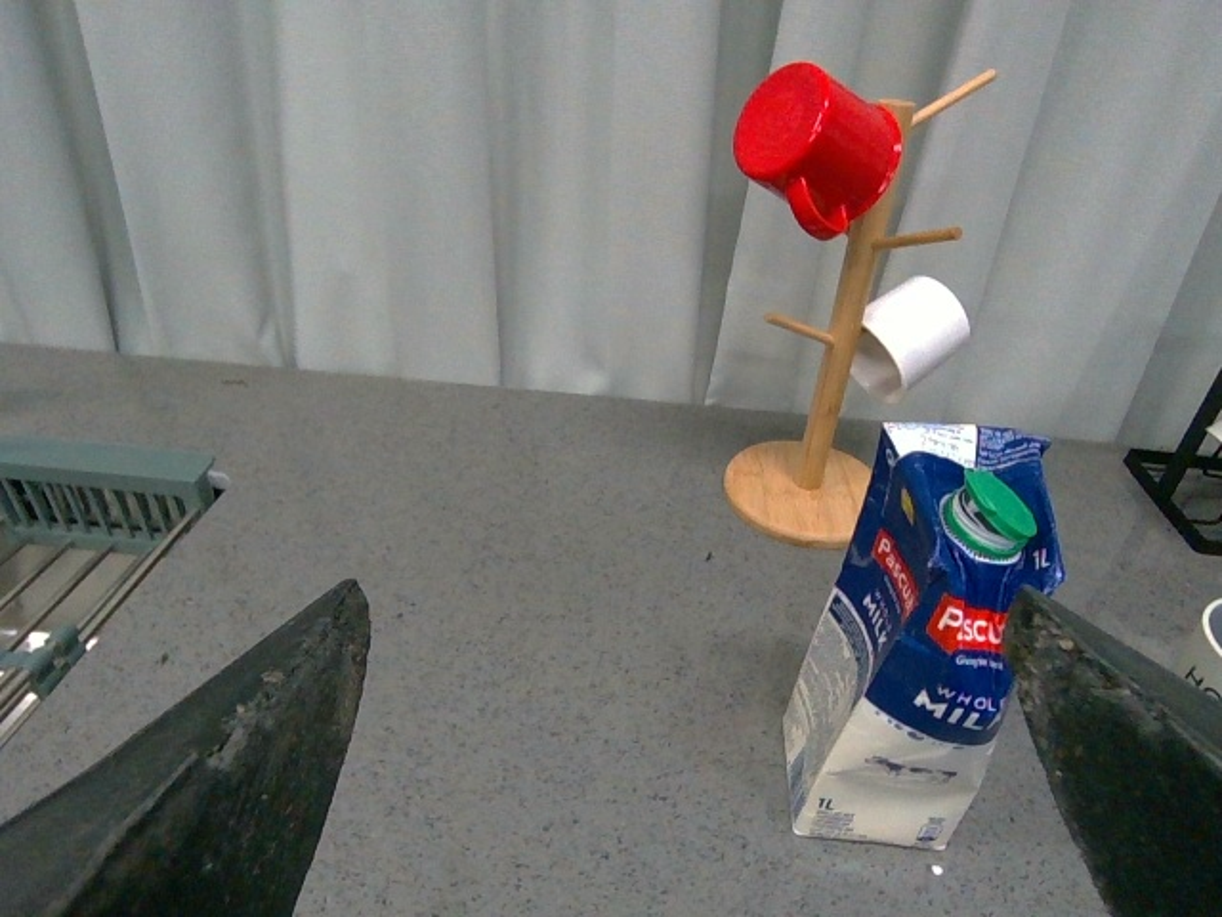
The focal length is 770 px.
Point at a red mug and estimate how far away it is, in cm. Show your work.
Position in the image: (825, 148)
Opposite edges: (759, 86), (877, 200)
Apparent size = sqrt((877 - 759)**2 + (200 - 86)**2) = 164 px
Actual size ~ 9.3 cm
Distance from the camera = focal length * actual size / apparent size = 770 * 9.3 / 164 = 43.7 cm
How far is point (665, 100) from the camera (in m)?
0.582
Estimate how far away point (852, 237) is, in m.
0.488
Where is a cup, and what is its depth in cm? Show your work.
Position in the image: (913, 325)
Opposite edges: (855, 379), (951, 292)
Apparent size = sqrt((951 - 855)**2 + (379 - 292)**2) = 130 px
Actual size ~ 9.2 cm
Distance from the camera = focal length * actual size / apparent size = 770 * 9.2 / 130 = 54.5 cm
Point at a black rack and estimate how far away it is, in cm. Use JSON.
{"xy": [1186, 459], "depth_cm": 60.4}
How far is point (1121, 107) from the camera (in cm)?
56.2
